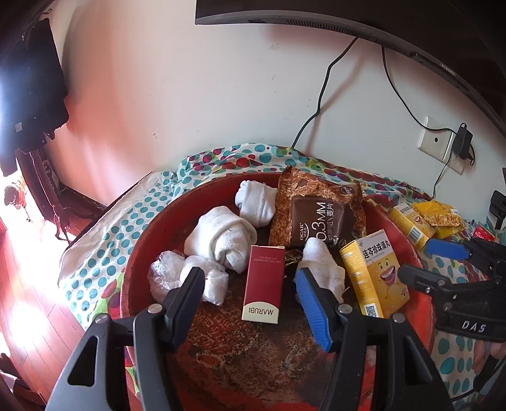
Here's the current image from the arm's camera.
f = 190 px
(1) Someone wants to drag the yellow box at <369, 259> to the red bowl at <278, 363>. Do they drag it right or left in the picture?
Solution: left
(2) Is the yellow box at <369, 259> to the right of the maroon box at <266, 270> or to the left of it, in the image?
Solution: right
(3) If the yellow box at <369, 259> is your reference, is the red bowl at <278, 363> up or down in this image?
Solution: down
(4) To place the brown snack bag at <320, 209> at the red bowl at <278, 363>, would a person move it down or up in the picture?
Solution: down
